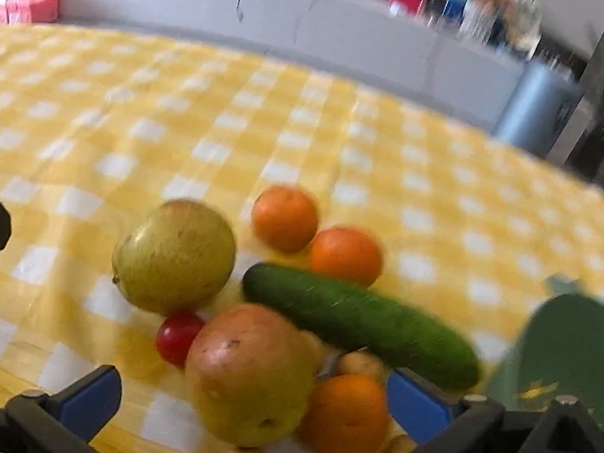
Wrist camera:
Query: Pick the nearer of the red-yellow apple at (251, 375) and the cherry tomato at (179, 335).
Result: The red-yellow apple is closest.
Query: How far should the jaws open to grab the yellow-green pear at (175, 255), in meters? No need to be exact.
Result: Close to 0.07 meters.
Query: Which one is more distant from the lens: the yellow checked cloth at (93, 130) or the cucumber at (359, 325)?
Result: My answer is the yellow checked cloth.
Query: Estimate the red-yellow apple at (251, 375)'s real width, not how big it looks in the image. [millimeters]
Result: Somewhere near 59 millimeters.
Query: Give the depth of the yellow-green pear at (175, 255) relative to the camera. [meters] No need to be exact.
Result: That's 0.20 meters.
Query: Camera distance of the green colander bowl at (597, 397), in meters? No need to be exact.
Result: Its depth is about 0.22 meters.
